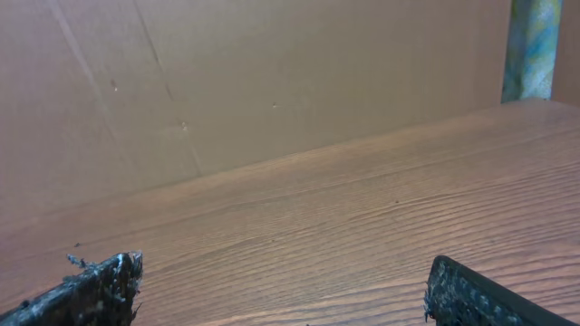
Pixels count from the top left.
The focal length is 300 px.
[request] the depth at the blue-green strip at [532, 45]? In inches, please. Digits only.
[reply] 22.8
[request] For this image, determine the depth of the brown cardboard wall at [227, 81]. In inches, please. Digits only.
[reply] 22.8
[request] Pixel [70, 26] is how far from the camera? In inches, please. Digits only.
[reply] 20.6
[request] What's the distance to pixel [388, 270] from the camera position? In inches, please. Digits only.
[reply] 12.3
